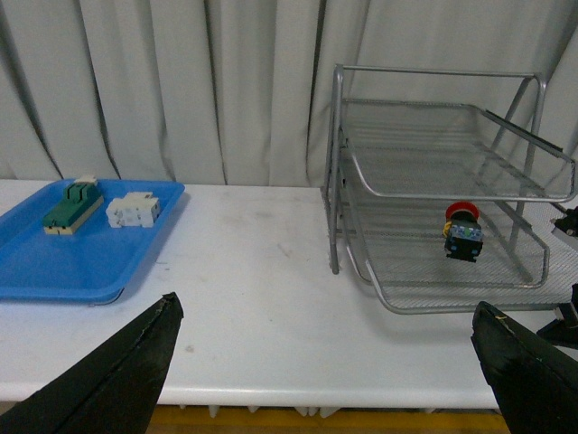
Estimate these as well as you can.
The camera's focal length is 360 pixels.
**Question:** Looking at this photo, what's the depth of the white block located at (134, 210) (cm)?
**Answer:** approx. 58.3 cm

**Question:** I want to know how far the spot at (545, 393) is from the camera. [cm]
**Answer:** approx. 7.4 cm

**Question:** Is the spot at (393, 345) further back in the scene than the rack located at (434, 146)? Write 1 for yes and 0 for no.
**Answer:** 0

